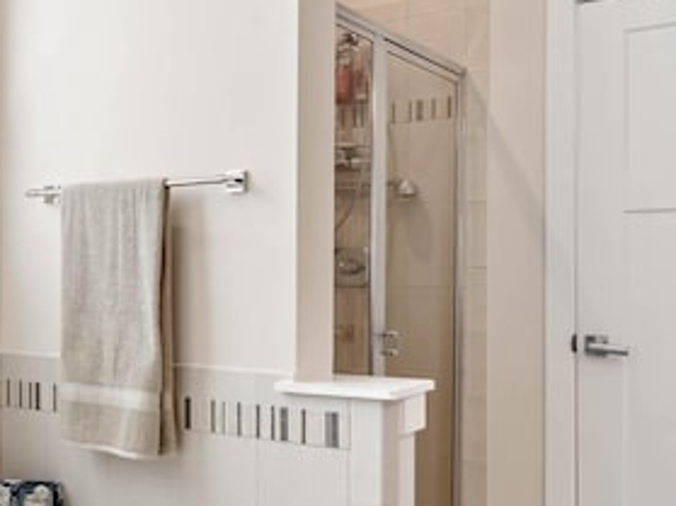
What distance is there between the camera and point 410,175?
287 centimetres

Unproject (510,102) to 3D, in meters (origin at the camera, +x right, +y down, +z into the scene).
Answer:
(0.57, -0.51, 3.07)

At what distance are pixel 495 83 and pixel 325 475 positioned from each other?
5.69ft

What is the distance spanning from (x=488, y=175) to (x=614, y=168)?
15.9 inches

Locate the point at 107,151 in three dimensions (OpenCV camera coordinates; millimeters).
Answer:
(-575, -253, 2131)

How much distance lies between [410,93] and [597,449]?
1.29m

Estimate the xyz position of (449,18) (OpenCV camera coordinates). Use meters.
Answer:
(0.38, -0.83, 3.18)

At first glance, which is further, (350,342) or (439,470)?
(439,470)

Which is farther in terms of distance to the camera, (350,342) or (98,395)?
(350,342)

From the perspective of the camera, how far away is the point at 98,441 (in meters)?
2.00

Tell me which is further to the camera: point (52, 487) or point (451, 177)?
point (451, 177)

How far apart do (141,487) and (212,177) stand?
0.77 metres

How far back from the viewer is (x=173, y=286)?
202 centimetres

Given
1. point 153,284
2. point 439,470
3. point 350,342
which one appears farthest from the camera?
point 439,470

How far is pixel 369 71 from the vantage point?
2.65 m

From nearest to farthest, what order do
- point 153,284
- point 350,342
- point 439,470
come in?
point 153,284
point 350,342
point 439,470

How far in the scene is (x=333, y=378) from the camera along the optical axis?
6.53 feet

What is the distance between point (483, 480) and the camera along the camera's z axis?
3066 millimetres

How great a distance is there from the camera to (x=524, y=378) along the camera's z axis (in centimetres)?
302

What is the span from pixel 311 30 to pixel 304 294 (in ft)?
1.88

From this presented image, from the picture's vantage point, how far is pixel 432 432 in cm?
294

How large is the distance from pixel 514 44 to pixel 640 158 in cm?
57

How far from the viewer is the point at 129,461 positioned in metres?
2.08
